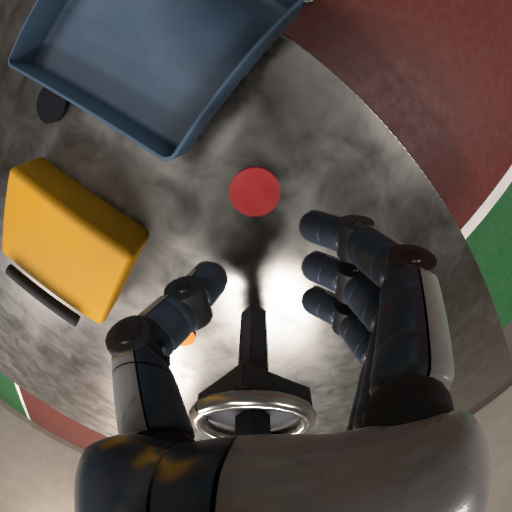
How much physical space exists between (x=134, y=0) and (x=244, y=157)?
20.9 cm

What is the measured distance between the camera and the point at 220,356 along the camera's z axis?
1.245ft

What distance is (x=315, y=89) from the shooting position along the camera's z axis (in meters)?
0.197

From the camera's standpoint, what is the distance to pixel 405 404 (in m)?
0.033

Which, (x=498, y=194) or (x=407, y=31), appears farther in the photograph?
(x=498, y=194)

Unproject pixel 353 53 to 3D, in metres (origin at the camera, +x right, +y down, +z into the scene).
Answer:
(0.405, -0.841, 0.771)

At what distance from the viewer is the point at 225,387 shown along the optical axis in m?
0.193

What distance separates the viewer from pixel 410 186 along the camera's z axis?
0.242 metres

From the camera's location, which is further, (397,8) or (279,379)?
(397,8)

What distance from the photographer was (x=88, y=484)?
2.5 centimetres

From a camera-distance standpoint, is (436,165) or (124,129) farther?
(436,165)

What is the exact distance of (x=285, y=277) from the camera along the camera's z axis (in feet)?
0.990

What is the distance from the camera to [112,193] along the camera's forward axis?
0.808 ft

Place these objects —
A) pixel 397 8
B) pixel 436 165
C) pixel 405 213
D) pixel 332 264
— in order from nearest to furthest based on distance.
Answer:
pixel 332 264
pixel 405 213
pixel 397 8
pixel 436 165

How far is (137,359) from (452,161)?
4.860ft

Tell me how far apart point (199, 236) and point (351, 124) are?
0.197 m

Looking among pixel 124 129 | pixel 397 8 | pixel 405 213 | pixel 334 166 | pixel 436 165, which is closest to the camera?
pixel 124 129

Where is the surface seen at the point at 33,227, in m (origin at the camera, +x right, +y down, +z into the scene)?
(-0.239, -0.031, 0.199)

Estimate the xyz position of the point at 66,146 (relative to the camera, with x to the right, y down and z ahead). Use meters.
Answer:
(-0.214, -0.124, 0.214)

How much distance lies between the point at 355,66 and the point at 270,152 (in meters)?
0.982

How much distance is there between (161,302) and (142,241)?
0.549ft

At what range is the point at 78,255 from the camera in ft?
0.711

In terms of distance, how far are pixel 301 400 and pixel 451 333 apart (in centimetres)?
39.4
